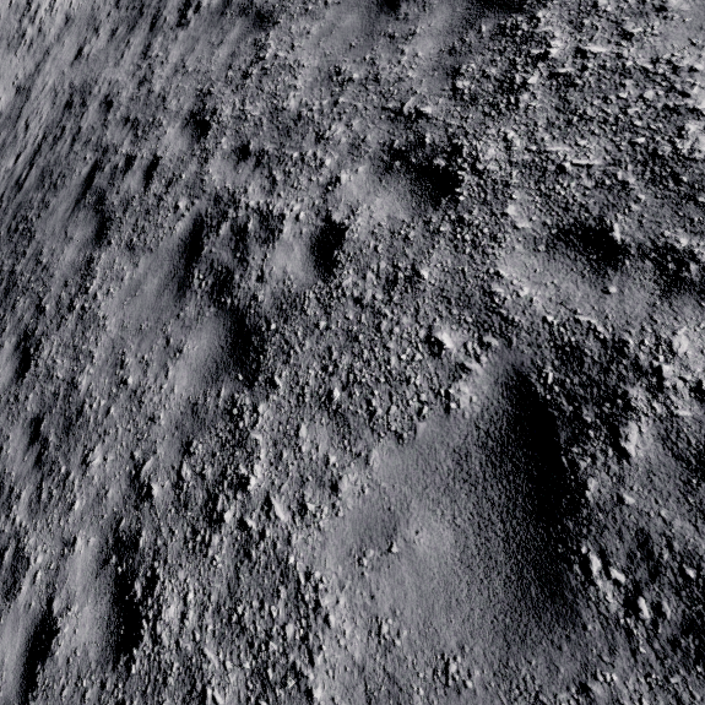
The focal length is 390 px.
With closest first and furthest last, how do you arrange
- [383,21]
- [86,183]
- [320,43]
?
[383,21] < [320,43] < [86,183]

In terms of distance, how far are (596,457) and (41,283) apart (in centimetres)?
761

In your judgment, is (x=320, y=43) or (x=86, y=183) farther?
(x=86, y=183)

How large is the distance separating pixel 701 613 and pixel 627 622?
0.27 metres

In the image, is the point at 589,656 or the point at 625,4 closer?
the point at 589,656

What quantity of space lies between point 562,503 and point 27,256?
8.74 meters

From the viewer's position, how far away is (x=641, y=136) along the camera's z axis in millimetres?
2511

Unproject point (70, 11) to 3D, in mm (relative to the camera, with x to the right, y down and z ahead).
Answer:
(-9046, -10934, 12064)

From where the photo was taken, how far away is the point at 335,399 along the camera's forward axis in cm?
284

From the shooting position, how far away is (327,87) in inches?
175

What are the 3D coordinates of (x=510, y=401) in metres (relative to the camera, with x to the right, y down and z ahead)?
(0.91, 0.28, 2.28)

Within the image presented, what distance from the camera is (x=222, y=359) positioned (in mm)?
3545

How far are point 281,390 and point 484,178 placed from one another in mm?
2259

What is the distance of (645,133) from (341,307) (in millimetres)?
2323

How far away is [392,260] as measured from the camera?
306 centimetres

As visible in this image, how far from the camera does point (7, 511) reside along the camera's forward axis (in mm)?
4201

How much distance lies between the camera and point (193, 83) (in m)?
6.32

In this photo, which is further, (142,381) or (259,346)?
(142,381)

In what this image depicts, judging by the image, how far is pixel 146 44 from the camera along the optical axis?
821 centimetres

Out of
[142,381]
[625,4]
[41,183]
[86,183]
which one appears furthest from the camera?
[41,183]

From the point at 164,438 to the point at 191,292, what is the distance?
156 centimetres

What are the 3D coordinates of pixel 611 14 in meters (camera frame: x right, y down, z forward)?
(2.01, -2.63, 2.99)

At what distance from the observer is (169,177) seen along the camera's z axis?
5425 mm
